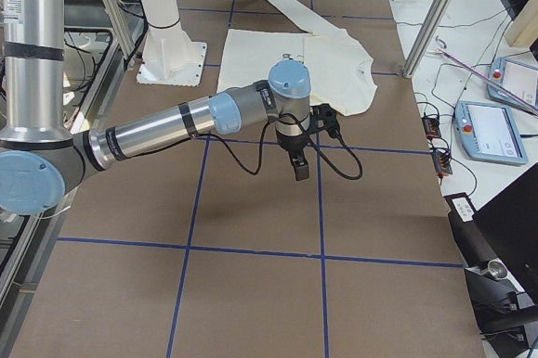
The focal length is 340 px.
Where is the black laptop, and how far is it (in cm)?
(518, 222), 86.1 cm
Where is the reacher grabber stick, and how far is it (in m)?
(473, 70), 1.596 m
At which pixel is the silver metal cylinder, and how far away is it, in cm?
(497, 269), 105.9 cm
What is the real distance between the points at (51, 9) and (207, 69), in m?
0.93
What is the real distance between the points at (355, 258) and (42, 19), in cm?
93.9
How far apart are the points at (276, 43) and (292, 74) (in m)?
1.02
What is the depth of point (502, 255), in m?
0.95
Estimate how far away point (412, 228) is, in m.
1.06
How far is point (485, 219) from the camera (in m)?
0.98
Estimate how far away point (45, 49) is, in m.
0.56
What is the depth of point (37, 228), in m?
1.84
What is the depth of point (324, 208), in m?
1.09
